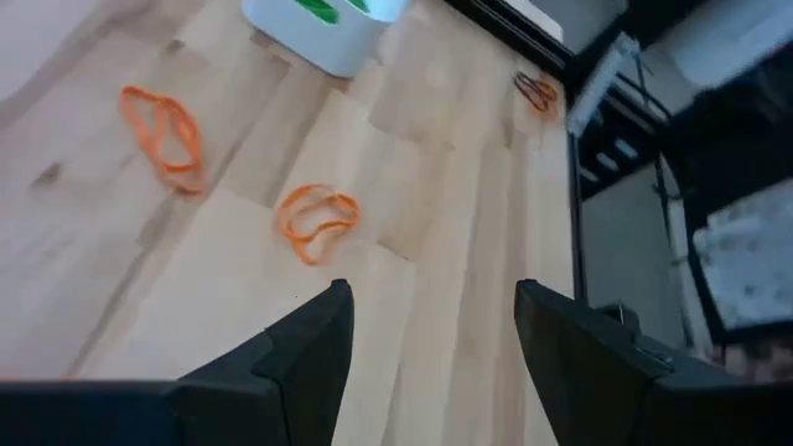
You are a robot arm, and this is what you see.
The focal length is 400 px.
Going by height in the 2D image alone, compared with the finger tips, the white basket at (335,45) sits higher.
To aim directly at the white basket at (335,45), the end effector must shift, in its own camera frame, up.
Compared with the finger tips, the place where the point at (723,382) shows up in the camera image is lower.
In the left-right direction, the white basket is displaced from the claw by 71 millimetres left.
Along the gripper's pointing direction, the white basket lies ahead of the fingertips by 310 millimetres.
